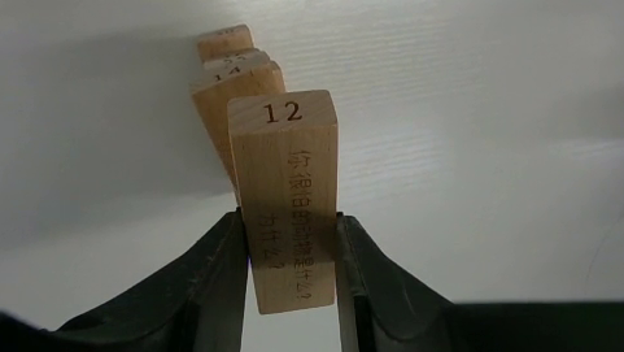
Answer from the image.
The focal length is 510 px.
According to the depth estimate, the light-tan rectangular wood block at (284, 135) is 11.6 centimeters from the camera.
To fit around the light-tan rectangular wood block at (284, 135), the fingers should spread 2.4 centimeters.
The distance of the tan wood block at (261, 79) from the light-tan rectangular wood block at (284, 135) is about 3.7 centimeters.
